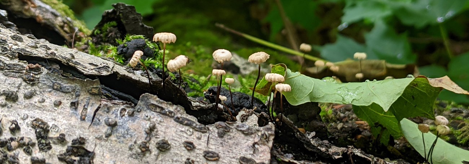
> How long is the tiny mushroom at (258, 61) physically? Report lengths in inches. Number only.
1.1
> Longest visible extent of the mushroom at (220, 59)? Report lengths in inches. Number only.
1.2
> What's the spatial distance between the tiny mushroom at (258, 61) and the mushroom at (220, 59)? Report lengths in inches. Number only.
0.8
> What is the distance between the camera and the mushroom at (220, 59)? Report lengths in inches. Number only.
9.0
